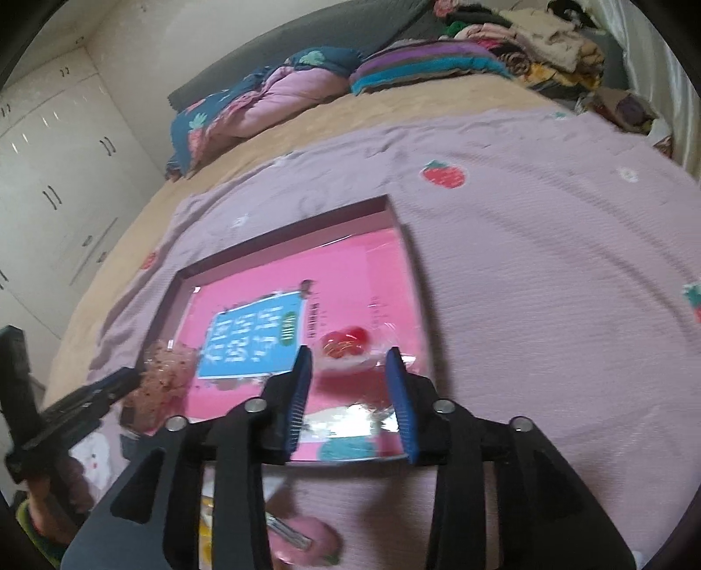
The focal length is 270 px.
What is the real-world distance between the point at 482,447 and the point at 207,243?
45.6 cm

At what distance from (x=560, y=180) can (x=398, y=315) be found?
0.836ft

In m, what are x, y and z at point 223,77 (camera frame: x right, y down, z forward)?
(-0.941, -1.577, 1.384)

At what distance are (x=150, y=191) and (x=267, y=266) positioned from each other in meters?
2.752

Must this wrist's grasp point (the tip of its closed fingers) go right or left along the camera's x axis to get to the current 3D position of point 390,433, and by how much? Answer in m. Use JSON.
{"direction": "right", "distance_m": 0.025}

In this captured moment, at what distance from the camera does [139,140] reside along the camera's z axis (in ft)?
5.981

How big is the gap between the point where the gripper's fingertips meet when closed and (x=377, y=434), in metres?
0.065

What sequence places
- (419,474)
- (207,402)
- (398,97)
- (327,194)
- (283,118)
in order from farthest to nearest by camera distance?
(283,118) > (398,97) > (327,194) > (207,402) > (419,474)

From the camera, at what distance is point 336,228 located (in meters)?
0.287

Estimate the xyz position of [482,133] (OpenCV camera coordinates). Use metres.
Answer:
(0.219, -0.252, 0.347)

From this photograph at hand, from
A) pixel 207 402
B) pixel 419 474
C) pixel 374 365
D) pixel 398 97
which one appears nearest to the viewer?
pixel 419 474

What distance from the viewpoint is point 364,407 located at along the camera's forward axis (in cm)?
17.0

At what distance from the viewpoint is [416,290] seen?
0.187 m

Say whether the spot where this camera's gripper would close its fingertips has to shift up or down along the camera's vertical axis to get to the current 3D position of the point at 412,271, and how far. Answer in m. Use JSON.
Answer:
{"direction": "up", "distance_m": 0.049}

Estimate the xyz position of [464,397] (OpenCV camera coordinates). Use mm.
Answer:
(73, 69, 149)

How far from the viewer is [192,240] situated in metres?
0.438

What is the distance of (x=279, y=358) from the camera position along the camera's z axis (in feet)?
0.719

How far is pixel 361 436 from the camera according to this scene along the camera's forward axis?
0.157 metres

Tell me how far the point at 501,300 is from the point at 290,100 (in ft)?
3.856

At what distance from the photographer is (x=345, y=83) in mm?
922

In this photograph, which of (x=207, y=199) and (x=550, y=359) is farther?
(x=207, y=199)

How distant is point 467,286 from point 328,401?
0.136 meters

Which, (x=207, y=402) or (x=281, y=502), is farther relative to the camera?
(x=207, y=402)

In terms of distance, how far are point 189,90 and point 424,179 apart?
7.571 feet

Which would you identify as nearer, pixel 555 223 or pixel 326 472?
pixel 326 472

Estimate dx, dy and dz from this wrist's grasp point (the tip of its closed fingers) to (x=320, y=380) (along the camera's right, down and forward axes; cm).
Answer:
(-2.2, 3.3, 6.4)

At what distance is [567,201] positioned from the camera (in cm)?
20.1
